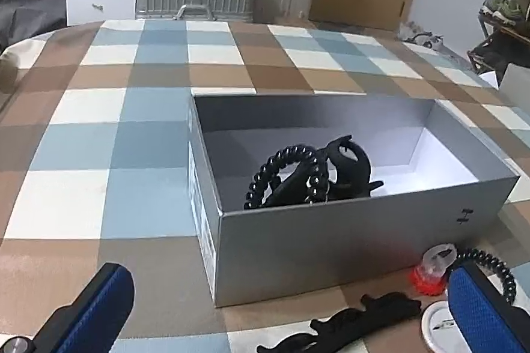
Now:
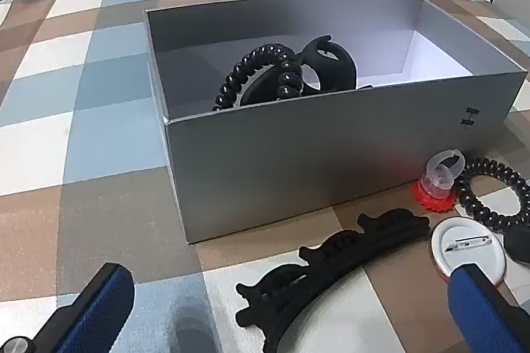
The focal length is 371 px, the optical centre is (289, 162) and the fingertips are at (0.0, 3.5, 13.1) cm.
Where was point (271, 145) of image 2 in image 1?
[299, 240]
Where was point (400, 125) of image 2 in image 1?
[404, 227]
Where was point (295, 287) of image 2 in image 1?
[305, 351]
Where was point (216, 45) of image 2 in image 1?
[251, 131]
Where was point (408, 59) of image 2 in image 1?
[416, 152]
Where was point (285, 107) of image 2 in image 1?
[314, 209]
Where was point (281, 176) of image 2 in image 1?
[300, 260]
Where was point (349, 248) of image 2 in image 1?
[353, 323]
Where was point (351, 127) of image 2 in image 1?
[363, 225]
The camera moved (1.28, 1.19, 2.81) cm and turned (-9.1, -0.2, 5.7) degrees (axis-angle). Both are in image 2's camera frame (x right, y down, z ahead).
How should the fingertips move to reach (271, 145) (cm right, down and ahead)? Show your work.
Match in image 1: (299, 240)
Lens distortion: small
With the camera's turn undone = (299, 240) rotated by (9.1, 0.2, -5.7) degrees = (305, 179)
Disparity in x = 305 - 271 = 34 px
Pixels from centre = 305 - 289 = 16 px
Depth = (focal length × move right - pixels from centre × move ahead) / disparity = (371 × 1.28 - 16 × 2.81) / 34 = (474.88 - 44.96) / 34 = 429.92 / 34 = 12.6 cm
Right of the camera = (x - centre x) × depth / focal length = (271 - 289) × 12.6 / 371 = -0.6 cm
Down from the camera = (y - centre y) × depth / focal length = (145 - 162) × 12.6 / 371 = -0.6 cm
From the fingertips = (right, down, depth) - fingertips = (-0.6, -0.6, 12.6) - (0.0, 3.5, 13.1) = (-0.6, -4.1, -0.5) cm
Between the fingers? no
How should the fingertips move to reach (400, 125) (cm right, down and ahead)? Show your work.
Match in image 1: (404, 227)
Lens distortion: too large to triangulate
Depth by eye ≈ 14.8 cm
Right of the camera ≈ 4.6 cm
Down from the camera ≈ -1.5 cm
From the fingertips = (right, down, depth) - fingertips = (4.6, -1.5, 14.8) - (0.0, 3.5, 13.1) = (4.6, -5.0, 1.7) cm
Between the fingers? no
